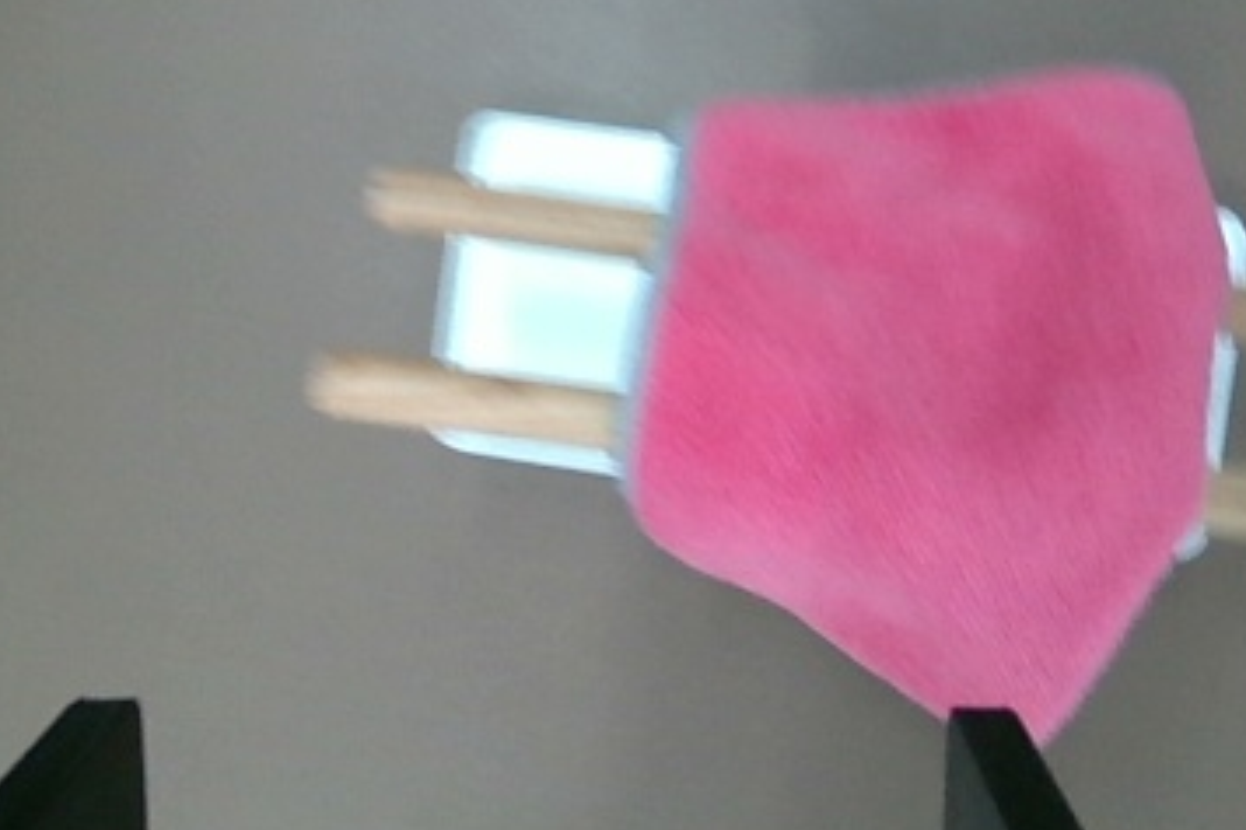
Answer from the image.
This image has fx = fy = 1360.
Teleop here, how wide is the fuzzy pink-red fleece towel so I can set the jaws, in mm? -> I'd put it at 117 millimeters.
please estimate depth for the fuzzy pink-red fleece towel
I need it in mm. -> Looks like 281 millimeters.
